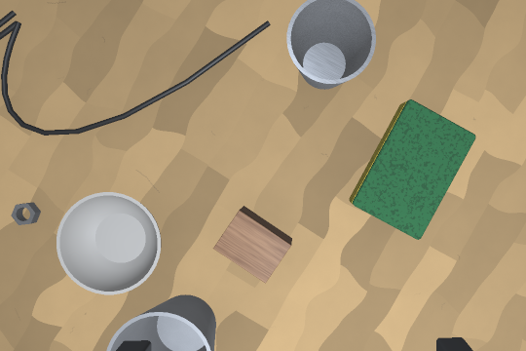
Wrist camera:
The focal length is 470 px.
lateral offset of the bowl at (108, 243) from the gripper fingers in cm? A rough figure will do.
18 to the left
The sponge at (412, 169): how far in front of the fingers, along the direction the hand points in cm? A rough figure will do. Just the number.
26
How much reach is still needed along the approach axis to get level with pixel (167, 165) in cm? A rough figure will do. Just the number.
29
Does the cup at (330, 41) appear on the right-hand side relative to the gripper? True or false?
True.
